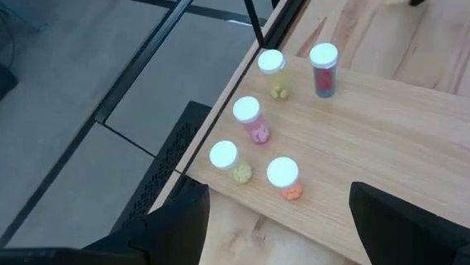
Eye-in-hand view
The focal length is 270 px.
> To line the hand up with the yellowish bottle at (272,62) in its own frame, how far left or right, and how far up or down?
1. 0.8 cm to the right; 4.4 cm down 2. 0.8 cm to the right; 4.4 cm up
2
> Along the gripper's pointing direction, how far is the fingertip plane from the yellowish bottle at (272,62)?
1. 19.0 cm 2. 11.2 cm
1
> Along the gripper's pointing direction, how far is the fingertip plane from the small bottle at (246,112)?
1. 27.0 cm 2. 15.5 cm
2
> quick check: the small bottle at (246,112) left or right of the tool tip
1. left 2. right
1
